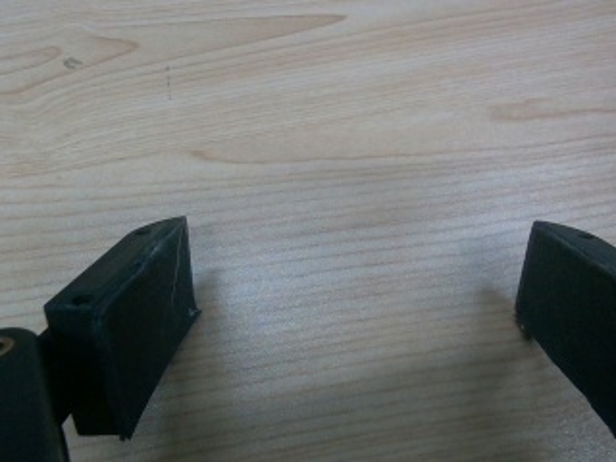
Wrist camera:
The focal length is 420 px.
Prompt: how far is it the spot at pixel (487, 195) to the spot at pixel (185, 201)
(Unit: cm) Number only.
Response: 8.3

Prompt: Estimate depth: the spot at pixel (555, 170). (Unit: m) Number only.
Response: 0.117

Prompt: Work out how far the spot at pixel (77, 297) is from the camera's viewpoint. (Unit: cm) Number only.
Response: 6.4

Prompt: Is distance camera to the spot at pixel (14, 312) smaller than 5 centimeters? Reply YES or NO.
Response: NO

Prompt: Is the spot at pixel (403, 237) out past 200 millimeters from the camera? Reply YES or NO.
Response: NO

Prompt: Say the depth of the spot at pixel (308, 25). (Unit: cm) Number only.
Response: 14.6

